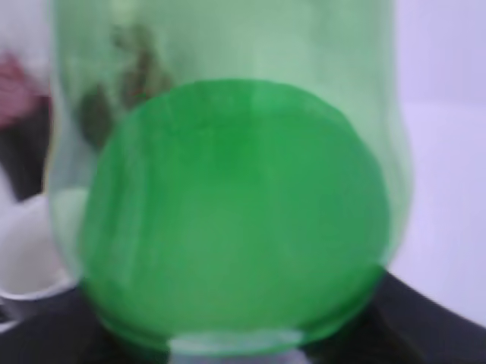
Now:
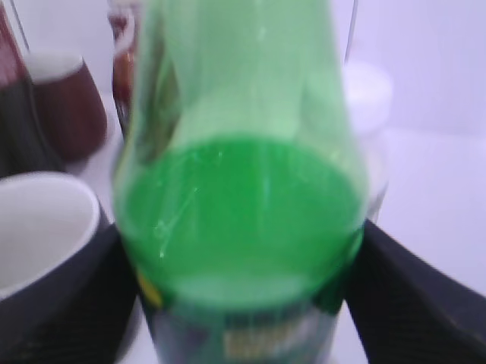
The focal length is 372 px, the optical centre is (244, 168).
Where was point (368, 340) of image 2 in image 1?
on the gripper
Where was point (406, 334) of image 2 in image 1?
on the gripper
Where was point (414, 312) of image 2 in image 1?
on the gripper
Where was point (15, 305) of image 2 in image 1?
on the gripper
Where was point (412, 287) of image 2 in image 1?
on the gripper
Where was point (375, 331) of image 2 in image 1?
on the gripper
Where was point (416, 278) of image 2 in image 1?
on the gripper
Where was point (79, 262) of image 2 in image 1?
on the gripper
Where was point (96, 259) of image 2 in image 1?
on the gripper
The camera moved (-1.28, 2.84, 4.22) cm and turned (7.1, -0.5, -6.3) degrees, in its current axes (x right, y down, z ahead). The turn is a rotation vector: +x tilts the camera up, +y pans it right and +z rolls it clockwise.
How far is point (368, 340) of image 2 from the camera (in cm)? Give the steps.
Same point in image 1: it moves with the camera, so can't triangulate
Depth by eye: about 10.0 cm
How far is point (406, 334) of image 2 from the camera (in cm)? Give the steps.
Same point in image 1: it moves with the camera, so can't triangulate
Depth by eye: about 7.8 cm
